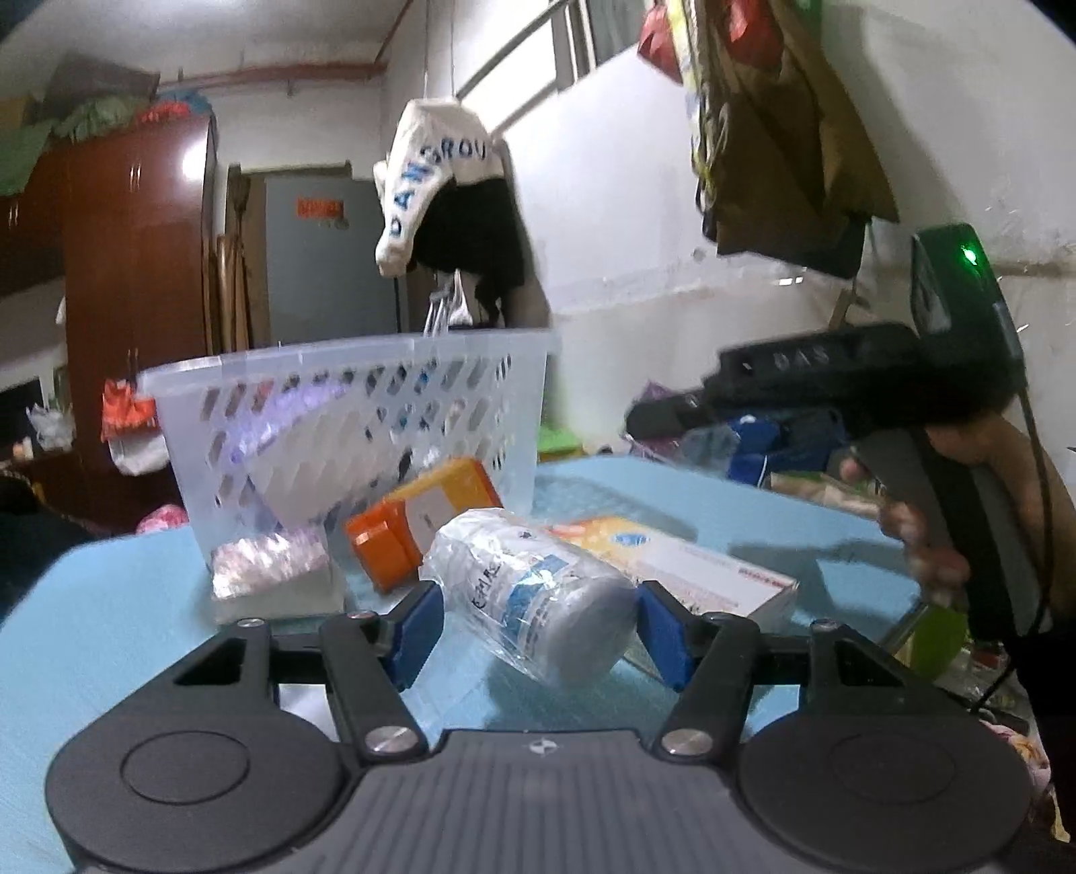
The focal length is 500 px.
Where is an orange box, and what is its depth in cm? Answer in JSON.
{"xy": [390, 538], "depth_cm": 24.3}
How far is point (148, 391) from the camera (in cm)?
21.9
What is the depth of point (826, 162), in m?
0.485
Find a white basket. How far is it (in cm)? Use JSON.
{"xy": [446, 396], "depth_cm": 30.1}
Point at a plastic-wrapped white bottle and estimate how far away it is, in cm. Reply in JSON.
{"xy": [547, 605], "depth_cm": 13.6}
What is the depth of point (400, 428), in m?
0.295
